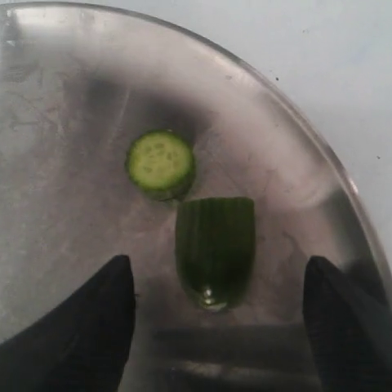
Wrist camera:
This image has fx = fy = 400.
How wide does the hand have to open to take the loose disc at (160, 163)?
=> 0.025 meters
